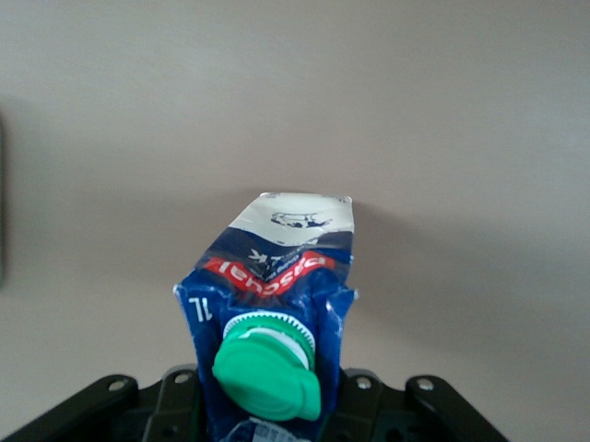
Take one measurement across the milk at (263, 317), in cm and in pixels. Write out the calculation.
Physical size ≈ 5.4 cm
Edge pixels: (184, 317), (345, 317)
Size in pixels = 345 - 184 = 161 px
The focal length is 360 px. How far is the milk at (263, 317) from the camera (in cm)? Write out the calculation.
Depth = focal length × physical size / size in pixels = 360 × 5.4 / 161 = 12.1 cm
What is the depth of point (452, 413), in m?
0.093
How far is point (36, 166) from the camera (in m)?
0.363
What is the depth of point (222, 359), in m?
0.111
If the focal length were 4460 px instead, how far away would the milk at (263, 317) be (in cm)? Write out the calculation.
Depth = focal length × physical size / size in pixels = 4460 × 5.4 / 161 = 149.6 cm
